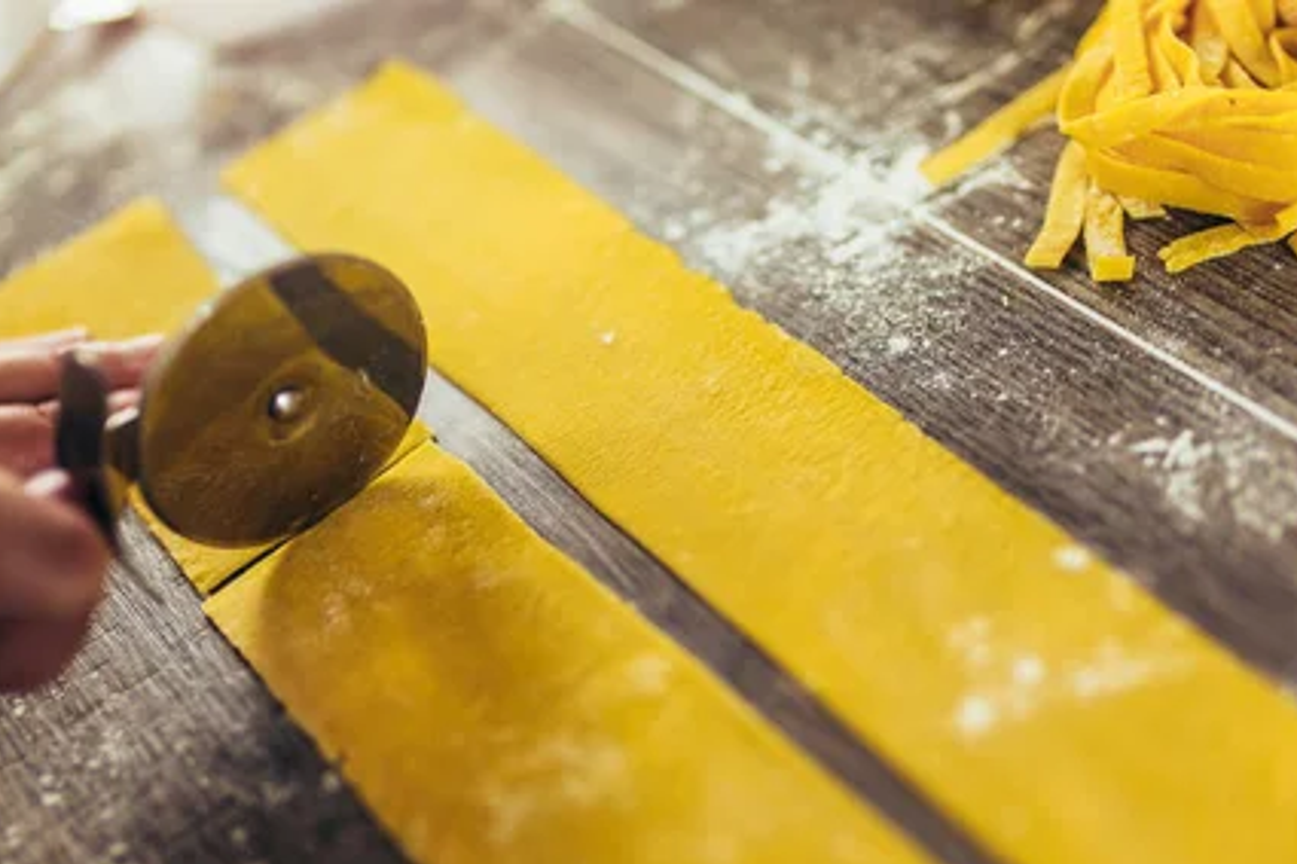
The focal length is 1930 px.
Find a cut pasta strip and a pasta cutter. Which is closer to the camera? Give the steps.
Cut pasta strip: at (1063, 212), depth ≈ 47.6 cm
Pasta cutter: at (248, 413), depth ≈ 39.7 cm
Comparison: 39.7 < 47.6
Closer: pasta cutter
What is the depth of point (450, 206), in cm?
53.6
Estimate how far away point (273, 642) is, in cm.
43.1
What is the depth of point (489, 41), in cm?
60.0
